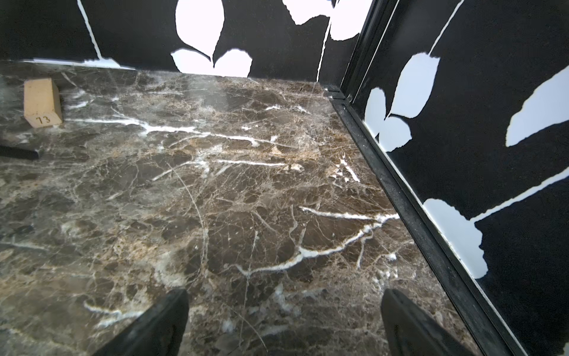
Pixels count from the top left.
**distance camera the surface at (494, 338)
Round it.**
0.17 m

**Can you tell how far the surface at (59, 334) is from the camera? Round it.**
0.13 m

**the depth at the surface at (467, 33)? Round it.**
0.25 m

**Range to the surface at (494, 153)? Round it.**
0.23 m

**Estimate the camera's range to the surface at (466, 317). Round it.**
0.17 m

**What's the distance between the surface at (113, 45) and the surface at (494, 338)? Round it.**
0.57 m

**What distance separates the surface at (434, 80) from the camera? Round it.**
0.30 m

